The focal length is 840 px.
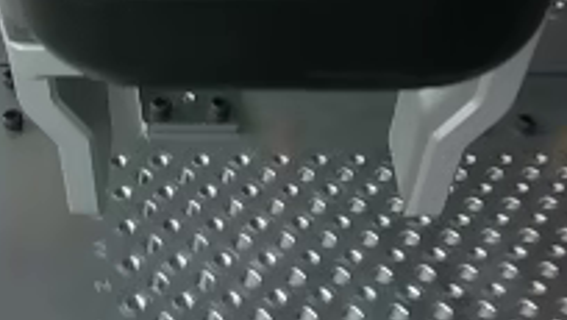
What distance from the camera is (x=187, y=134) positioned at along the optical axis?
415 mm

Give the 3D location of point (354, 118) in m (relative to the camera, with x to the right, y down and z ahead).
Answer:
(0.037, -0.022, 0.450)

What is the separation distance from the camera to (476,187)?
1.414ft

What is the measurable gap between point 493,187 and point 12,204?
9.23 inches

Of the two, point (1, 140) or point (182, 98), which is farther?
point (182, 98)

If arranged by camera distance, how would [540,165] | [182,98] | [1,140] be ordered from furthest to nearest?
[540,165]
[182,98]
[1,140]

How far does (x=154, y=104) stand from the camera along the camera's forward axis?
16.35 inches

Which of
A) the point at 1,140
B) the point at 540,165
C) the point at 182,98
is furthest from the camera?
the point at 540,165

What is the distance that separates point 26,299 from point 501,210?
230mm

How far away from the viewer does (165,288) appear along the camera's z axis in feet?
1.141

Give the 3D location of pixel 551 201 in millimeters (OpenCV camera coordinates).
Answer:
(132, 21, 439)

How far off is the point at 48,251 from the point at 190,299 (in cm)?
6.3

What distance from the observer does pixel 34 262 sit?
1.122ft

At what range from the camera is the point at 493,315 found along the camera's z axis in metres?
0.379

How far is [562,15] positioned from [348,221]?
255mm

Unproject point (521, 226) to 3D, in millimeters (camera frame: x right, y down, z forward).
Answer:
(112, 32, 419)

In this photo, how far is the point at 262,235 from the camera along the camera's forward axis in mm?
379

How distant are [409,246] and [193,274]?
0.103 m

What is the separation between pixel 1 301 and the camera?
1.070 ft

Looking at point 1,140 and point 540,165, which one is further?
point 540,165

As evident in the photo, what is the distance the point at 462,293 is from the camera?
0.382 meters

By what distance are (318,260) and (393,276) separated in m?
0.033
